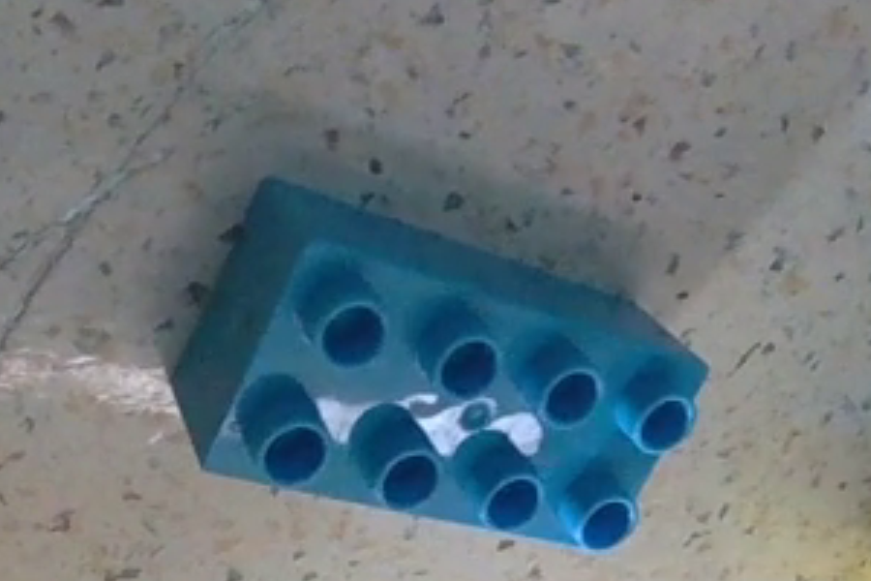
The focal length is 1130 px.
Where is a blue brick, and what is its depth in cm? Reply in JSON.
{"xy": [378, 364], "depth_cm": 13.4}
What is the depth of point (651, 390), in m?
0.15
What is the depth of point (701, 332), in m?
0.18
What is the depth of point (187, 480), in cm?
15.5
